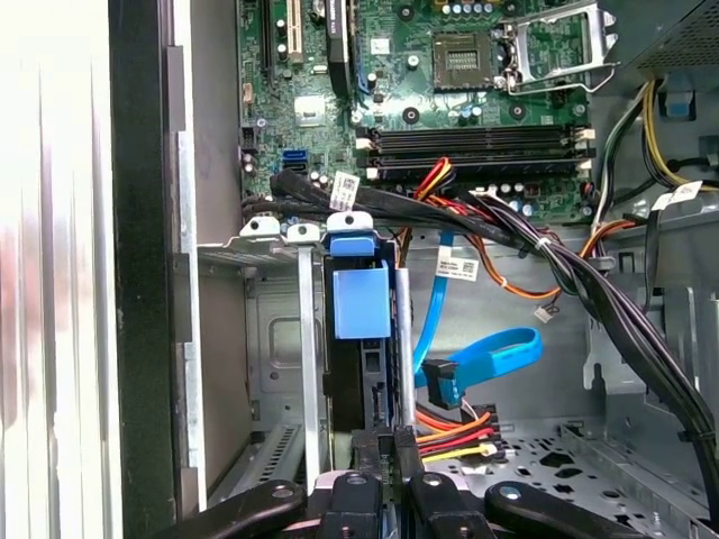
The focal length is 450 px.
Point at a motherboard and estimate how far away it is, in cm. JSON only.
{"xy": [449, 91], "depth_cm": 31.2}
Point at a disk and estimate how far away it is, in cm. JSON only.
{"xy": [362, 304], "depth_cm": 16.9}
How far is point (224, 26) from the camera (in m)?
0.290
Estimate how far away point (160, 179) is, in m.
0.154
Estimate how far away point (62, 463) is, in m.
0.326
